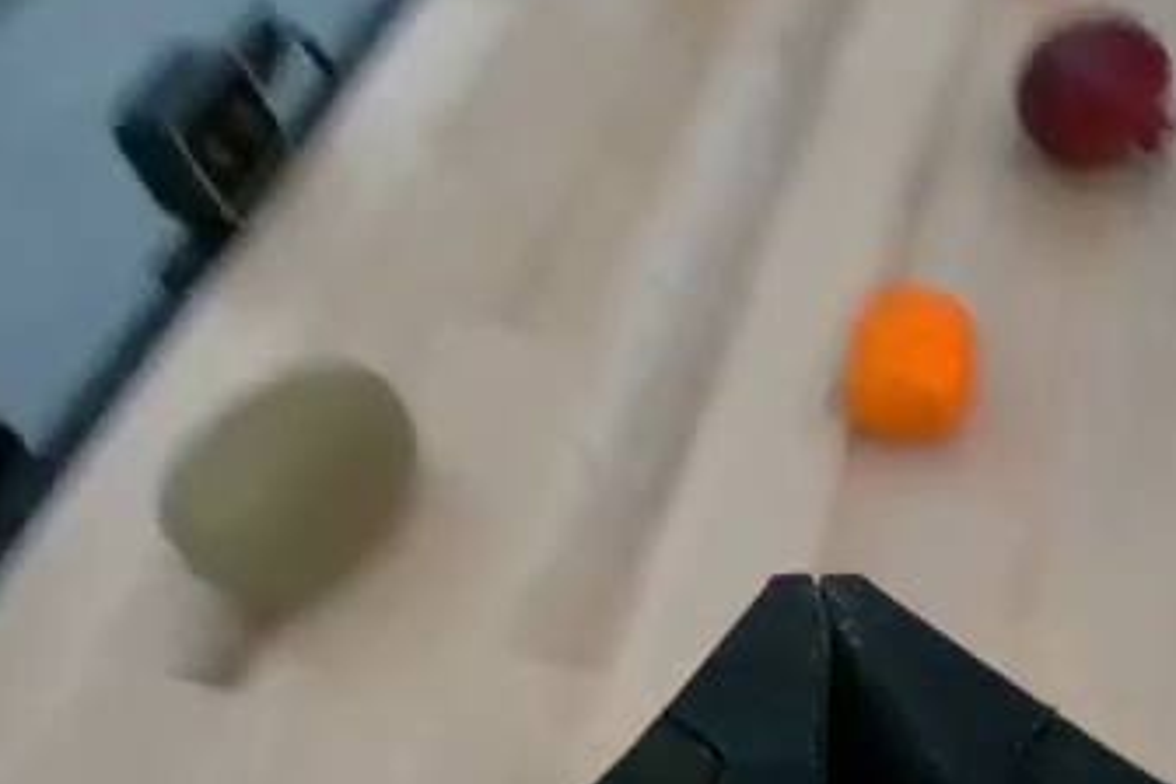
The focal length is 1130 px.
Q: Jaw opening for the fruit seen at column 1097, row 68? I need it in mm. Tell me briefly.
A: The fruit seen at column 1097, row 68 is roughly 45 millimetres across.
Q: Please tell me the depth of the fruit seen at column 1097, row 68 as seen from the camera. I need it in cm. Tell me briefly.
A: The fruit seen at column 1097, row 68 lies at roughly 35.2 centimetres from the camera.
